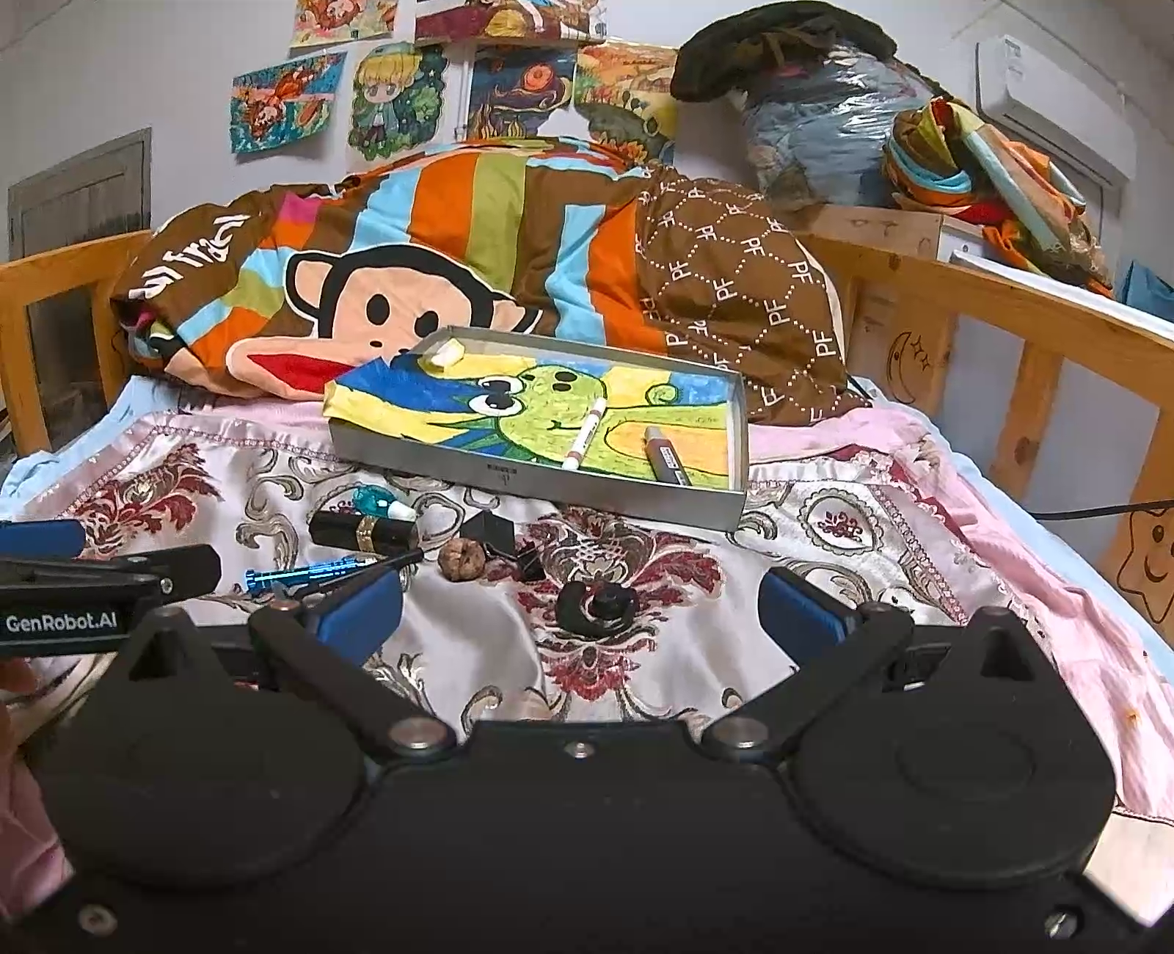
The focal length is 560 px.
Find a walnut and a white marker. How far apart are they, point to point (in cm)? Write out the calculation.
Walnut: pixel (462, 558), depth ≈ 35.5 cm
White marker: pixel (593, 419), depth ≈ 56.4 cm
Gap in the image plane ≈ 13.8 cm
Depth gap = 56.4 − 35.5 = 20.9 cm
Straight-line distance = √(gap in the image plane² + depth gap²) = √(13.8² + 20.9²) = 25.0 cm
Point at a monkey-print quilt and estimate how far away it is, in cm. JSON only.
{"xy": [279, 289], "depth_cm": 63.8}
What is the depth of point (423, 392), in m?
0.571
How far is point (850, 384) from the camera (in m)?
0.708
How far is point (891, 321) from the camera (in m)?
0.709
